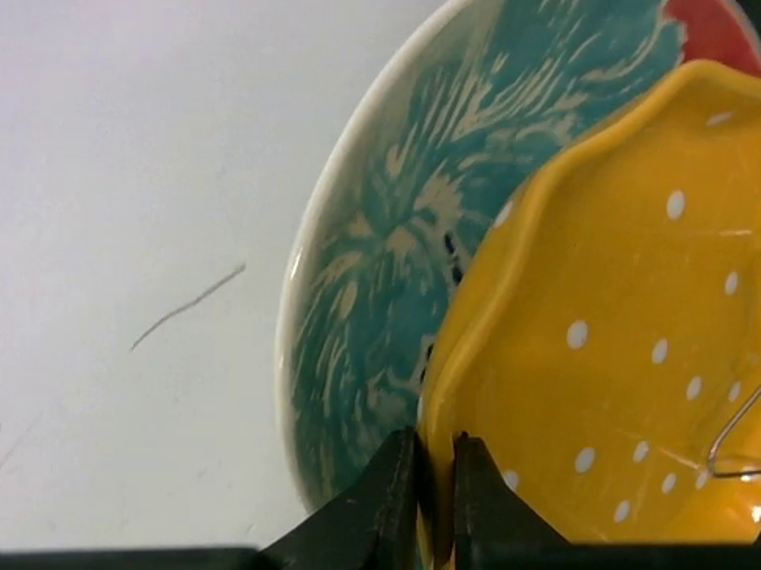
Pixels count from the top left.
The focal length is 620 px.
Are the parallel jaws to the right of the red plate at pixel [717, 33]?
Nope.
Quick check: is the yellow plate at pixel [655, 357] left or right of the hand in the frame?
Right.
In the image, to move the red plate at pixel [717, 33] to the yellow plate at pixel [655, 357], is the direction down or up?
Down.
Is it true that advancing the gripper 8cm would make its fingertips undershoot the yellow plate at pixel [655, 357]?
Nope.
